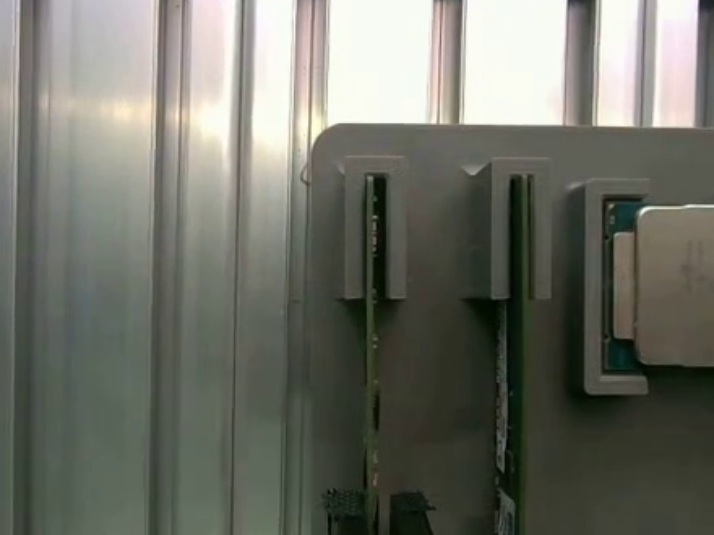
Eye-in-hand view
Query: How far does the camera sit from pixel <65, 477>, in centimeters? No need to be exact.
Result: 18 cm
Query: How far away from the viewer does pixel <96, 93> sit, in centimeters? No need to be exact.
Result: 19 cm
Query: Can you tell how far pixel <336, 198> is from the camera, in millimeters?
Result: 181 mm
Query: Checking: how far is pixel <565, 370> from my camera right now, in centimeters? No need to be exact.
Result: 18 cm
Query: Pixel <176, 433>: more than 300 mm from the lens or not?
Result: no
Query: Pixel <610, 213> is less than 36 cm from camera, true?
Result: yes
